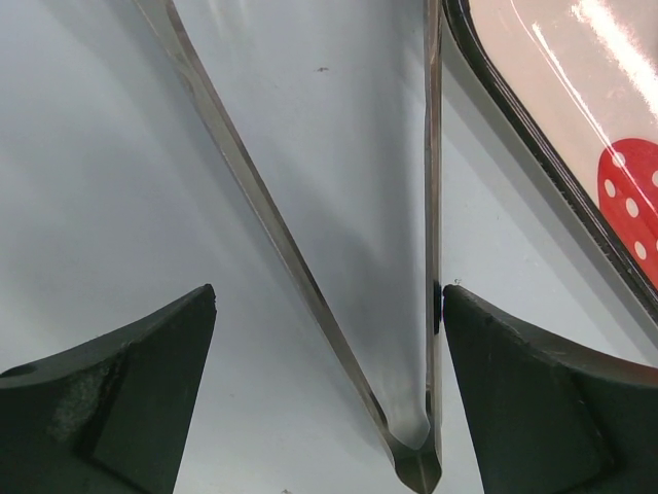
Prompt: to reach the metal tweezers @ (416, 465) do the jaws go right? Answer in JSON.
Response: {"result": true}

